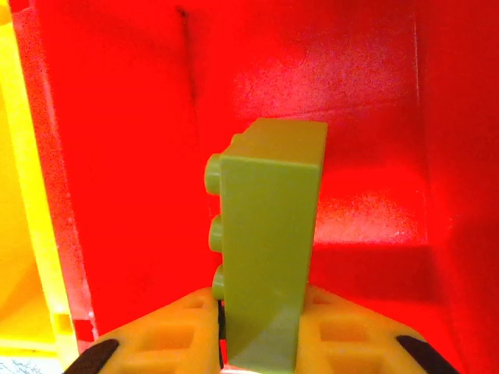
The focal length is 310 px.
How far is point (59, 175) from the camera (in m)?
0.080
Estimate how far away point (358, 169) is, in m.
0.130
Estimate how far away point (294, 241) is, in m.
0.066
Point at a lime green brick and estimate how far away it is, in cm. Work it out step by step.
Pixel: (269, 241)
Opposite edges: (209, 240), (311, 252)
Apparent size = sqrt((311 - 209)^2 + (252 - 240)^2) = 103 px
Real size: about 2.4 cm
Depth = focal length * real size / apparent size = 310 * 2.4 / 103 = 7.2 cm
